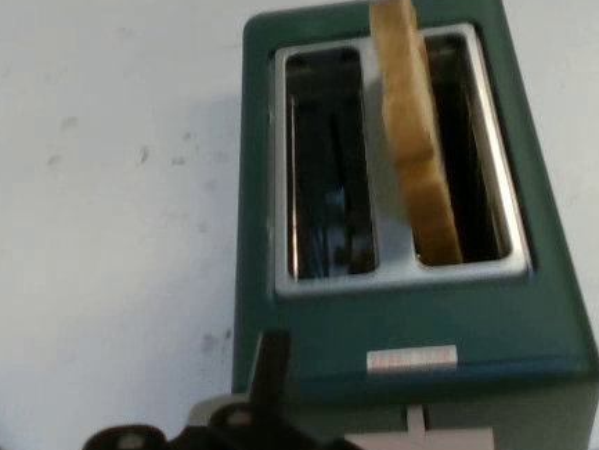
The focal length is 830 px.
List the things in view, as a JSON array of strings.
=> ["toaster", "slice of bread", "white surface", "black gripper parts"]
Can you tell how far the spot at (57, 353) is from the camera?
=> 51.6 centimeters
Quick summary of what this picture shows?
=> A green two-slot toaster on a white surface with a slice of bread sticking out of the right slot, and dark gripper parts at the bottom edge.
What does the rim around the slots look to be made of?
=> It looks like shiny metal.
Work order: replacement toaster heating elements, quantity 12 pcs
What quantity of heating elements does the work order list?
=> The work order lists 12 pcs.
